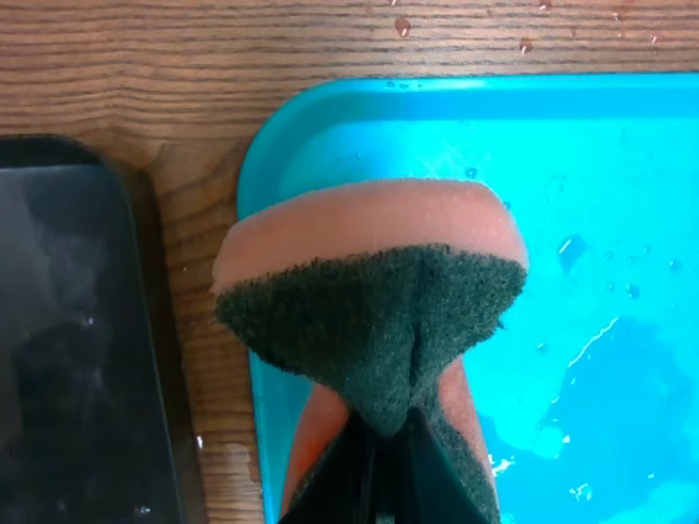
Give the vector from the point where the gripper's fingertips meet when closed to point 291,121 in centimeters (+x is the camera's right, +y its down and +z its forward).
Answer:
(-2.8, -8.8, 9.1)

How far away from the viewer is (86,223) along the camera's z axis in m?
0.205

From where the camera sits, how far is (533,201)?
20.6 centimetres

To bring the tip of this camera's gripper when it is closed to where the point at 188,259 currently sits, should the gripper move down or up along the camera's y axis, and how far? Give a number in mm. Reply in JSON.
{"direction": "up", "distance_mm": 35}

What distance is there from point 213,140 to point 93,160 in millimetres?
48

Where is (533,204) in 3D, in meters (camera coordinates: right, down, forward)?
(0.083, -0.026, 0.206)

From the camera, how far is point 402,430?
7.9 cm

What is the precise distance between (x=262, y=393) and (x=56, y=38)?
16.5 cm

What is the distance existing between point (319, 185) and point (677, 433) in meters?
0.220

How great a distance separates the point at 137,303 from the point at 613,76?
22.2 centimetres

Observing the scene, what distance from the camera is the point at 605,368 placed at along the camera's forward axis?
8.74 inches

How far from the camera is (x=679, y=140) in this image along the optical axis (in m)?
0.201

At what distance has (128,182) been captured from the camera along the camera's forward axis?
0.172 meters

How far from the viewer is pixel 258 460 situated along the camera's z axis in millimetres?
232

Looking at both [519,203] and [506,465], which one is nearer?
[519,203]

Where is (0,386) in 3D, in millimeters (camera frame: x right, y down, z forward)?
(-153, 55, 218)

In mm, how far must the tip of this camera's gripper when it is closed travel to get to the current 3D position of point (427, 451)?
24

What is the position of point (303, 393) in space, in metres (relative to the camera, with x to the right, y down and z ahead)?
(-0.021, 0.061, 0.222)

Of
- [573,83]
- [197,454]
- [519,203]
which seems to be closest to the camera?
[573,83]

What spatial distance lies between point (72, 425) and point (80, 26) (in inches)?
6.73

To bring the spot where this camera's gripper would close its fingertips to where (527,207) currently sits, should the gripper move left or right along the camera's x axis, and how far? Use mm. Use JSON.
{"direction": "right", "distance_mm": 74}

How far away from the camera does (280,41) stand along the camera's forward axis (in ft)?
0.637

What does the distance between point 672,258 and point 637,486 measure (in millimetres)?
123

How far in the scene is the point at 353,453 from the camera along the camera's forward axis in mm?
72

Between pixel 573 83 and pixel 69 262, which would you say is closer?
pixel 573 83

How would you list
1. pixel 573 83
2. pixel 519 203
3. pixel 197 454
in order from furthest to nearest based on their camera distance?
pixel 197 454
pixel 519 203
pixel 573 83
